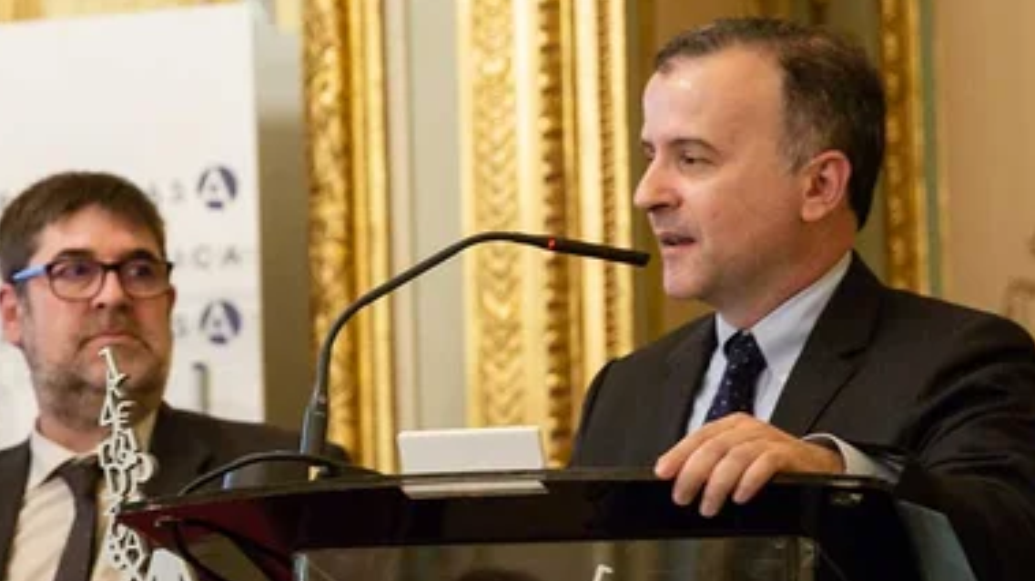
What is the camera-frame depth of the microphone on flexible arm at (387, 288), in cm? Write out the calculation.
Edge pixels: (300, 451), (644, 251)
Real size parallel to the image plane ~ 35.9 cm
Size in pixels = sqrt((644 - 300)**2 + (451 - 251)**2) = 398 px
Focal length ~ 2690 px
Depth = focal length * real size / size in pixels = 2690 * 35.9 / 398 = 242.6 cm
